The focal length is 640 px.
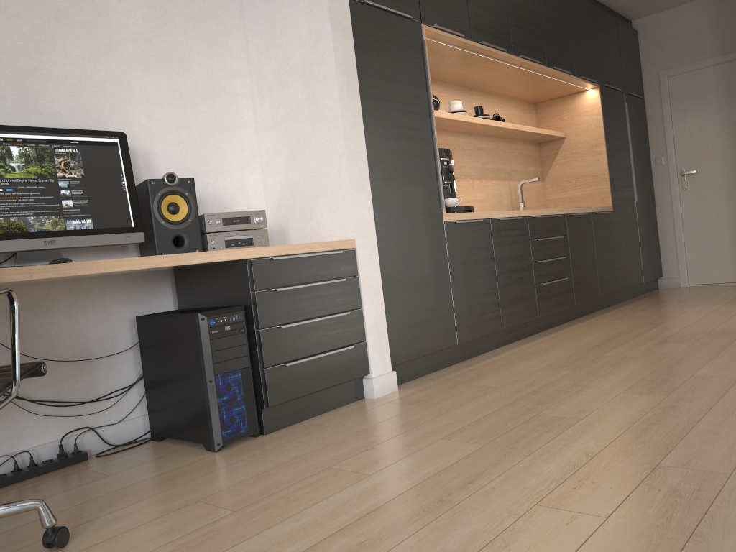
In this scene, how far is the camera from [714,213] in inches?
240

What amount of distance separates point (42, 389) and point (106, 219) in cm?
69

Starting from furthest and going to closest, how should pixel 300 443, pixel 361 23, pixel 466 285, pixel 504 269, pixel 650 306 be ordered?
pixel 650 306 > pixel 504 269 > pixel 466 285 > pixel 361 23 > pixel 300 443

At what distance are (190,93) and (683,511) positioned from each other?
2638mm

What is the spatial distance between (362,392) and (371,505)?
1296 mm

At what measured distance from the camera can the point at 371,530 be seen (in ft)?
5.08

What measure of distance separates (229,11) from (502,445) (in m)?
2.51

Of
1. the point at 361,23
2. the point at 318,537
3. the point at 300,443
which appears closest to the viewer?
the point at 318,537

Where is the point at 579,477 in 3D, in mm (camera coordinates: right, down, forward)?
(573, 546, 1725)

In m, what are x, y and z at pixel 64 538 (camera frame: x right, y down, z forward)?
(-0.79, 0.68, 1.66)

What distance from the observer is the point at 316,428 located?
8.38ft

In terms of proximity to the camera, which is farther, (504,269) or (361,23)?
(504,269)

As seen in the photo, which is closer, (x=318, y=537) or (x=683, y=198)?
(x=318, y=537)

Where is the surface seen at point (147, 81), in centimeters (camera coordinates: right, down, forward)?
(-99, -88, 288)

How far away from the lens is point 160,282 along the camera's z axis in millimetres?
2855

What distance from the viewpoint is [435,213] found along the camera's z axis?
11.4 ft

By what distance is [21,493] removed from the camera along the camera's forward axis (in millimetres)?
2163

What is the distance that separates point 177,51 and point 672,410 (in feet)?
8.56

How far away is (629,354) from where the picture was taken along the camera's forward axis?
3298mm

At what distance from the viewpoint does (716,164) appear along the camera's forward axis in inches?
237

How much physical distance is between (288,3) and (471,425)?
216 centimetres

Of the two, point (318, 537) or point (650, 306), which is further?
point (650, 306)

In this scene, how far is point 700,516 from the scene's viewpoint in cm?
142
